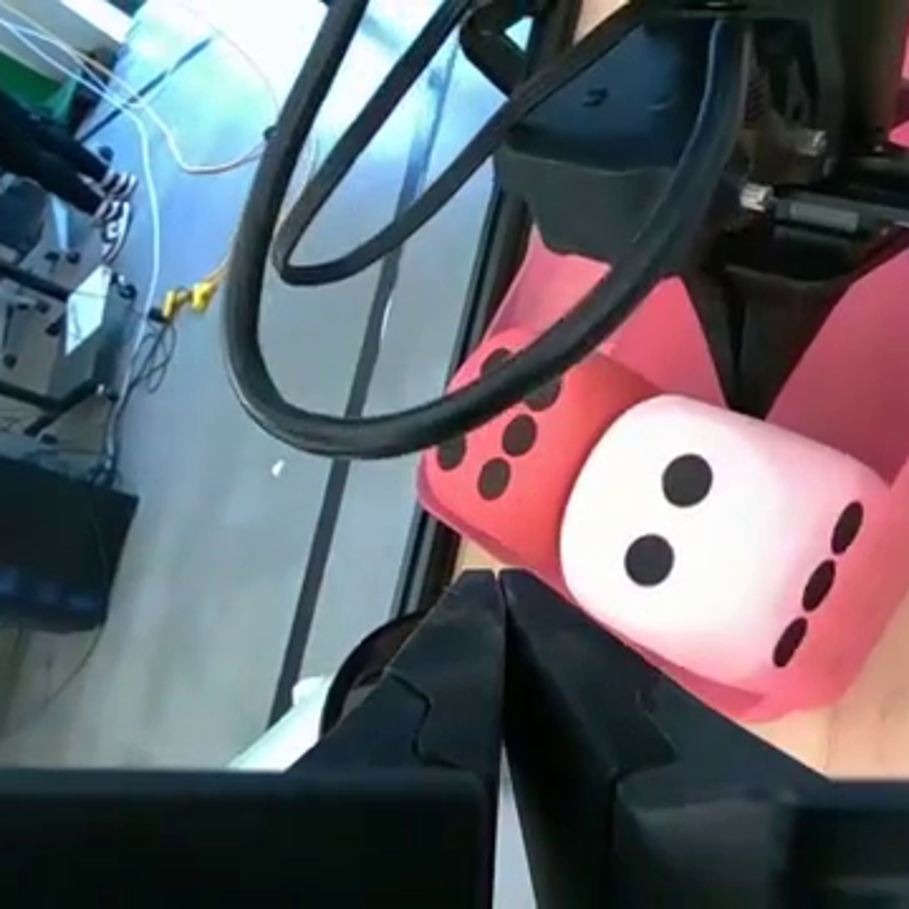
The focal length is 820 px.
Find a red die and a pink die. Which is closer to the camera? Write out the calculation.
Red die: at (498, 475), depth: about 31.6 cm
Pink die: at (718, 508), depth: about 24.9 cm
Comparison: 24.9 < 31.6
Closer: pink die
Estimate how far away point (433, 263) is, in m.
2.00
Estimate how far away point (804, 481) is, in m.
0.23
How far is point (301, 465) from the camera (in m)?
2.14
